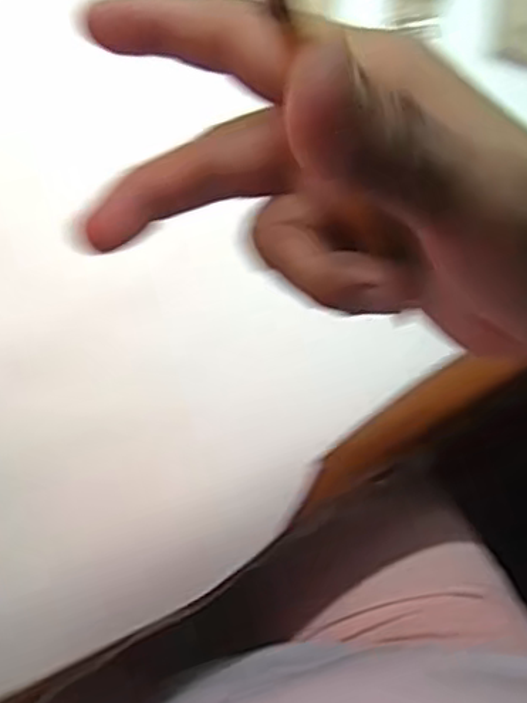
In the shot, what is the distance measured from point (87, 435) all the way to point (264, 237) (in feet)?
0.65

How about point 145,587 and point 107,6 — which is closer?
point 107,6

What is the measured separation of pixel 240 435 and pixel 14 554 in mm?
118

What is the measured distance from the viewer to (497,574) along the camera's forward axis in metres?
0.54

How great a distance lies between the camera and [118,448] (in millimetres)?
395

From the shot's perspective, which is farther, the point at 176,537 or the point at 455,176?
the point at 176,537

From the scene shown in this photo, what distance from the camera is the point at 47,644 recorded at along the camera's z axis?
1.206 ft

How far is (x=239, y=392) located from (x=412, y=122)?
0.26 m

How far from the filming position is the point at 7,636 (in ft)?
1.19

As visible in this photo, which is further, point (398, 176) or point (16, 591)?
point (16, 591)

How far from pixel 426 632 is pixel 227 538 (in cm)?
14.6

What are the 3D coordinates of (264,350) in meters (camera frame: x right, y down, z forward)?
(0.000, -0.001, 0.406)

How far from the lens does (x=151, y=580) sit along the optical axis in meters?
0.39

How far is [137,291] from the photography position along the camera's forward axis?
0.41 metres

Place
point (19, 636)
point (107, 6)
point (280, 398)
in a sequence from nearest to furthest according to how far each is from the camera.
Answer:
point (107, 6)
point (19, 636)
point (280, 398)

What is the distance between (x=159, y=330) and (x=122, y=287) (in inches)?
1.13

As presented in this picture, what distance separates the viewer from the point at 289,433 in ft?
1.31

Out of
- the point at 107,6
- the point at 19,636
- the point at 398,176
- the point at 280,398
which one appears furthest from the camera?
the point at 280,398

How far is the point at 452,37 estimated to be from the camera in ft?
1.52

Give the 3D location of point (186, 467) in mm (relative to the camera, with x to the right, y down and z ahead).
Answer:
(-37, 56, 399)

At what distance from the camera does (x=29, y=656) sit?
363 mm

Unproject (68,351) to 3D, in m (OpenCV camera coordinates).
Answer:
(-0.096, 0.000, 0.398)

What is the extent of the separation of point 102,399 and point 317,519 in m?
0.15
